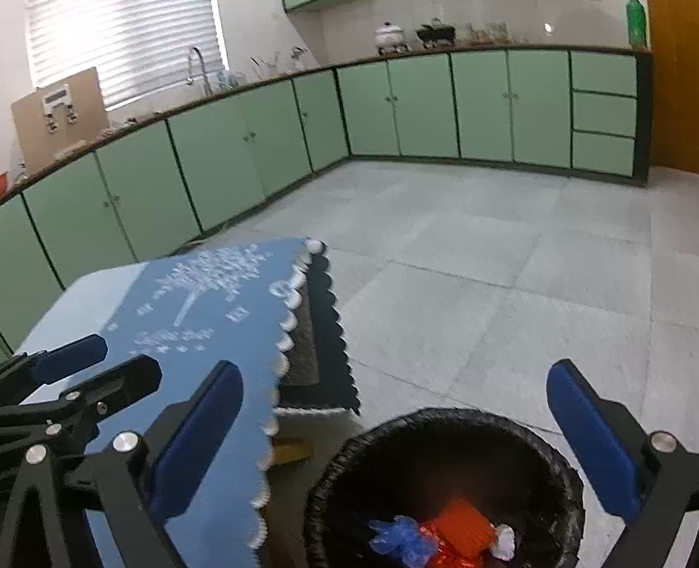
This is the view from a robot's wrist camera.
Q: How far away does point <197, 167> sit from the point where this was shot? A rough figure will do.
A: Its depth is about 74 in.
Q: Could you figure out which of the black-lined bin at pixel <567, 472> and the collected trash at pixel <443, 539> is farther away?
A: The farther one is the collected trash.
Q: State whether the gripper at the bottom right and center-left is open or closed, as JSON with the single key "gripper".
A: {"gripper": "open"}
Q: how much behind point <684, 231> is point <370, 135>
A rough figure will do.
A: The gap is 57 in.
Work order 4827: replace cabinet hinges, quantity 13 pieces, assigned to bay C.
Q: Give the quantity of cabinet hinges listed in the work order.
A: 13 pieces
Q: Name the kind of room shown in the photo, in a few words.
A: A kitchen
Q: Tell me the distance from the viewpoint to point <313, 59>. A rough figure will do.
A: I'd say 111 in.
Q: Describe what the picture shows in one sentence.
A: A gripper with blue pads is held over a black-lined bin with some trash in it, beside a table with a blue tree-patterned cloth in a room with green cabinets and a tiled floor.
